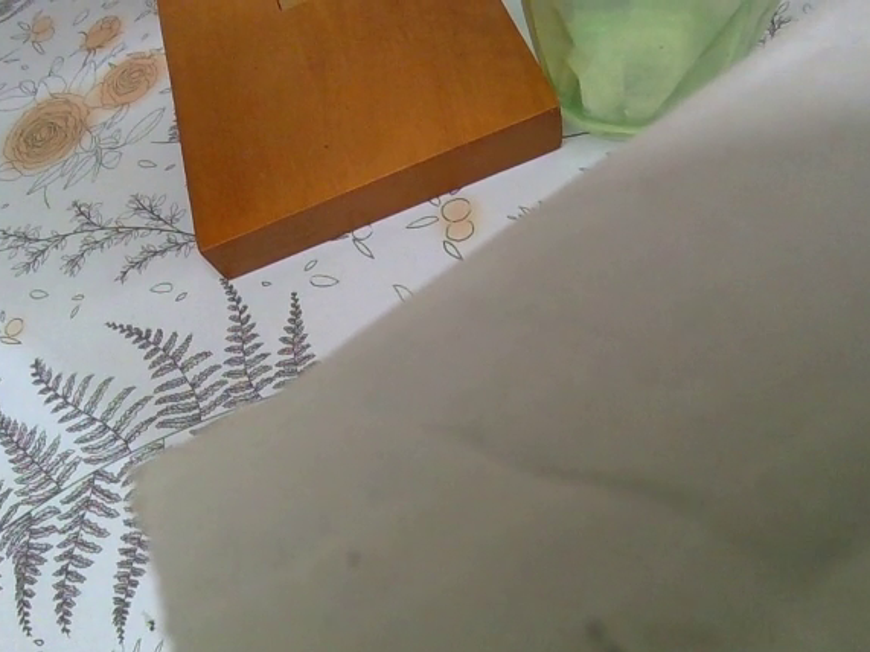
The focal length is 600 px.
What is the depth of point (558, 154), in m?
0.192
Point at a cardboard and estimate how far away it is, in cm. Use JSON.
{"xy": [590, 503], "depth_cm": 14.4}
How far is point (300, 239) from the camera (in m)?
0.193
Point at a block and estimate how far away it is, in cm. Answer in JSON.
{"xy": [346, 122], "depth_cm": 19.2}
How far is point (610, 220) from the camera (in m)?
0.179
